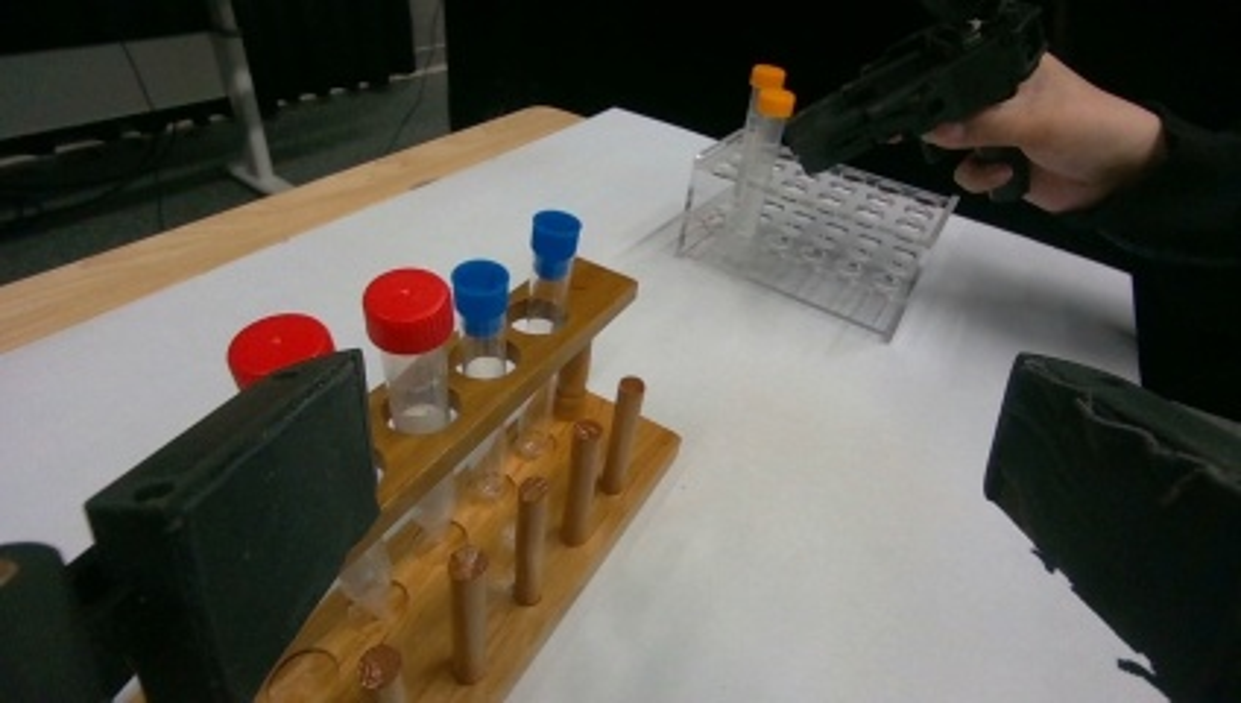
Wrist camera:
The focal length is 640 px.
(1) Determine whether the red cap at (408, 300) is narrower than 0.031 meters. Answer yes or no.
Solution: yes
